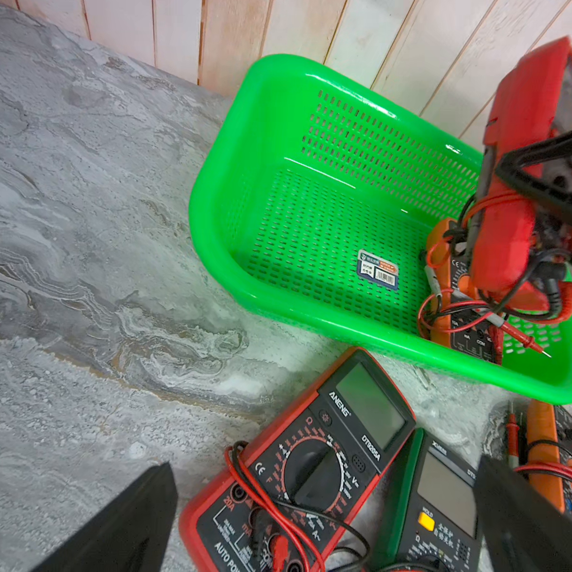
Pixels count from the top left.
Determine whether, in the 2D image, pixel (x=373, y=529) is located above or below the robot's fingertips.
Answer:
Below.
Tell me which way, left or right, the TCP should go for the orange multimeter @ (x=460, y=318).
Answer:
Right.
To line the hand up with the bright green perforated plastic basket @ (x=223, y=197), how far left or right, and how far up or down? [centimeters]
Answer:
Left 7.5 centimeters; up 4.0 centimeters.
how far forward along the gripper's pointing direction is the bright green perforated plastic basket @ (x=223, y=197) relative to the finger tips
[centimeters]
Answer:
~17.9 centimeters.
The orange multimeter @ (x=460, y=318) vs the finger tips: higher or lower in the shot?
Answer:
Higher.
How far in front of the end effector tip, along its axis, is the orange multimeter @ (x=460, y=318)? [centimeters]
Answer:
~22.1 centimeters.
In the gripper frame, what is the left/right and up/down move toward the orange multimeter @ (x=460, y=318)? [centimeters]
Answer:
Right 13.9 centimeters; down 8.4 centimeters.
